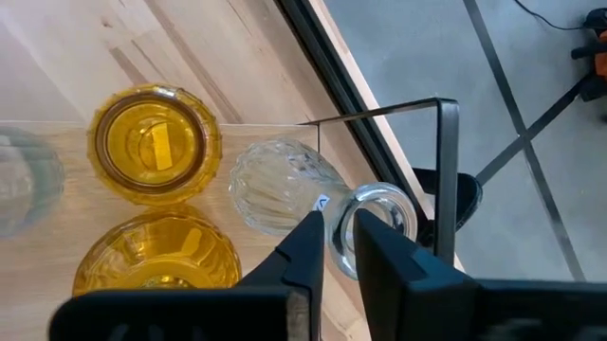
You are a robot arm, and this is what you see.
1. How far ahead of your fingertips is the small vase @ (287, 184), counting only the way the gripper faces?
roughly 3.7 centimetres
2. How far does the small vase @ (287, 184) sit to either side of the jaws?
left 2.1 centimetres
